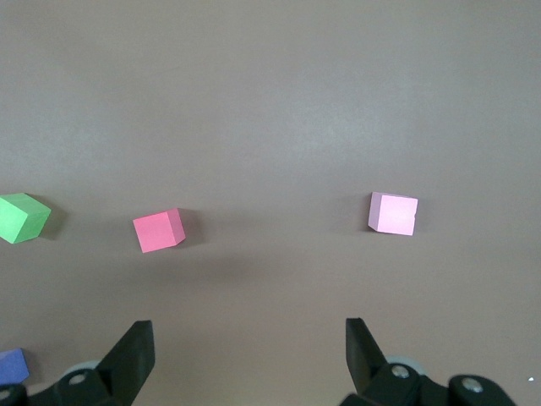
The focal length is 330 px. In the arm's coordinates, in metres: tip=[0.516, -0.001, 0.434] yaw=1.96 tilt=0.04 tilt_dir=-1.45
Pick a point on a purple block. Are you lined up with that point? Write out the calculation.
Purple block: at (393, 211)
Spot straight below the gripper: (274, 212)
Error right in the image ≈ 0.197 m
Error up in the image ≈ 0.006 m
Image right, in the arm's axes = (cos(yaw), sin(yaw)) = (cos(1.96), sin(1.96)) = (-0.379, 0.925)
Image up, in the arm's axes = (-sin(yaw), cos(yaw)) = (-0.925, -0.379)
Move = error right · image right + error up · image up = 0.197 · (-0.379, 0.925) + 0.006 · (-0.925, -0.379) = (-0.080, 0.180) m
Target = tip + move = (0.516, -0.001) + (-0.080, 0.180) = (0.436, 0.179) m
Length of the move = √((-0.080)² + 0.180²) = 0.197 m
Lined up (within 0.02 m)? 0.197 ≥ 0.02, so no
